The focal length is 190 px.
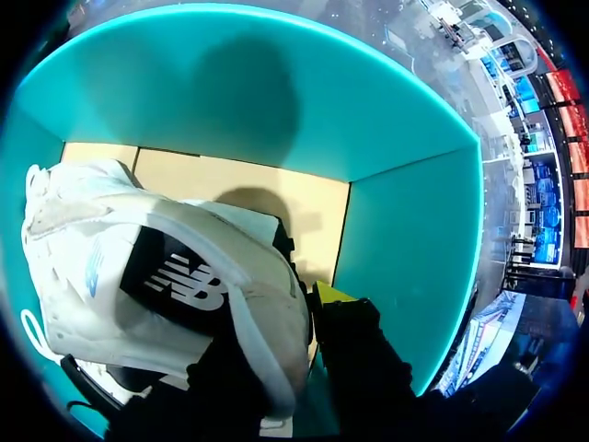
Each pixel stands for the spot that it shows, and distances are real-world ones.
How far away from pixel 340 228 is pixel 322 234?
21mm

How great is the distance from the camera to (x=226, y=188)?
6.17 inches

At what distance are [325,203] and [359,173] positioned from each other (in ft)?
0.144

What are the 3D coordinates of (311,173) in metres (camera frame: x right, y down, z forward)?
(0.011, -0.034, 0.172)

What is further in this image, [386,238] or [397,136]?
[386,238]

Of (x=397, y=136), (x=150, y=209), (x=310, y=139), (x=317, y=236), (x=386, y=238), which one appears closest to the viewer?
(x=150, y=209)

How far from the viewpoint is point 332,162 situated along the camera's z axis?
141mm

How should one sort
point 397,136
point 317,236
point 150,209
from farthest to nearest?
1. point 317,236
2. point 397,136
3. point 150,209

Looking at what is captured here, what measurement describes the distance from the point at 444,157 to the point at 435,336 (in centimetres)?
10.1

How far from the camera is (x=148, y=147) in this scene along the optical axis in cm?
13.3

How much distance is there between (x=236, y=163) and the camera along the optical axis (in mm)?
159

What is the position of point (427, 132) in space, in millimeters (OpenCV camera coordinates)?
(62, -39, 74)

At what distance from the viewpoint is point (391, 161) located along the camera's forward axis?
120 mm

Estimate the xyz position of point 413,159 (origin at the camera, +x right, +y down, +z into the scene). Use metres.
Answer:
(0.075, -0.034, 0.108)

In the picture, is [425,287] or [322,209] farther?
[322,209]

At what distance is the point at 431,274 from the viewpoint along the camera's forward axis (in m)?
0.087

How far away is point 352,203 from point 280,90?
13.4 centimetres

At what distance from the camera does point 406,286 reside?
10.2 cm

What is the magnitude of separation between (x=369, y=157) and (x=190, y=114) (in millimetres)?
114

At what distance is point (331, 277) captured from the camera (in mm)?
186

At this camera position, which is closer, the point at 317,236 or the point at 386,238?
the point at 386,238

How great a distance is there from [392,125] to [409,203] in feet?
0.188

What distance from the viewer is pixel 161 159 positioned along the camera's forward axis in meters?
0.138
